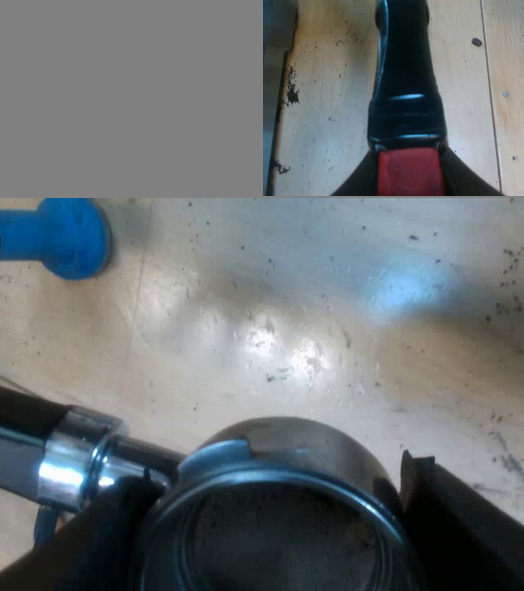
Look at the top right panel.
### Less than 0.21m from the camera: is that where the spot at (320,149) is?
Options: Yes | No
No

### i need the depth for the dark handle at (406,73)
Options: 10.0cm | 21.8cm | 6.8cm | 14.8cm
10.0cm

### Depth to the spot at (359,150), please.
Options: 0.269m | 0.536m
0.269m

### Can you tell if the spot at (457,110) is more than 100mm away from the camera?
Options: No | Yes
Yes

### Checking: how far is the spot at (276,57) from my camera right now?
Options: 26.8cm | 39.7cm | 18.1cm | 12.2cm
26.8cm

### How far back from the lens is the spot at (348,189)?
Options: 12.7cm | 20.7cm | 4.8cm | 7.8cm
7.8cm

